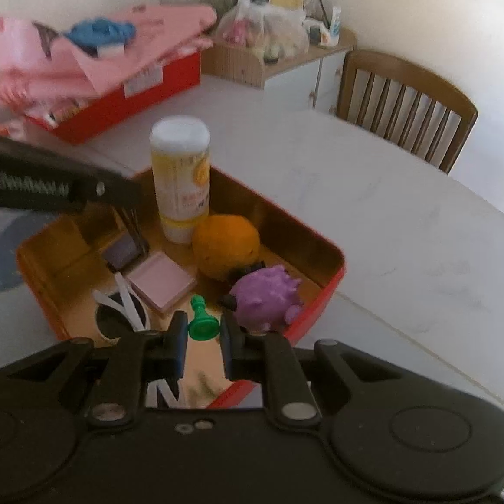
<question>To put a marker next to the white-and-yellow bottle at [179, 140] on the side farthest from the purple spiky toy, should it go on the right or left of the white-and-yellow bottle at [179, 140] in the photo?</question>
<answer>left</answer>
<question>Were the wrist camera rolled upside down about its lens axis, would the white-and-yellow bottle at [179, 140] show up to the left or right of the purple spiky toy?</question>
<answer>right</answer>
<question>If something moved straight from the lens to each object at the same pace, which trip, to the green pawn or the white-and-yellow bottle at [179, 140], would be quicker?</question>
<answer>the green pawn</answer>
<question>If a banner gradually covered the image from the top down, which of the white-and-yellow bottle at [179, 140] or the purple spiky toy would be hidden first?</question>
<answer>the white-and-yellow bottle</answer>
